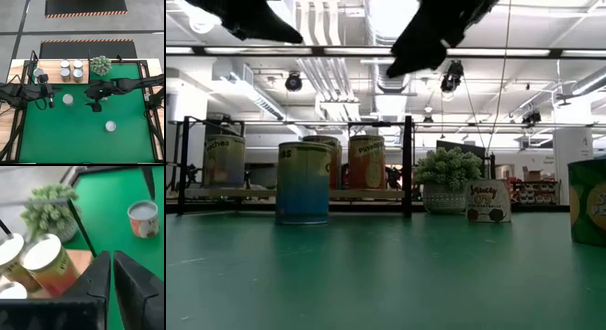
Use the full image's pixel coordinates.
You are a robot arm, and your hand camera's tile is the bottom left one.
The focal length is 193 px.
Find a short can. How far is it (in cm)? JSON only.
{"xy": [143, 219], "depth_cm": 40.2}
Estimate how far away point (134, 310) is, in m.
0.067
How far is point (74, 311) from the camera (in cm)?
3.5
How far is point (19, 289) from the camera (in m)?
0.241
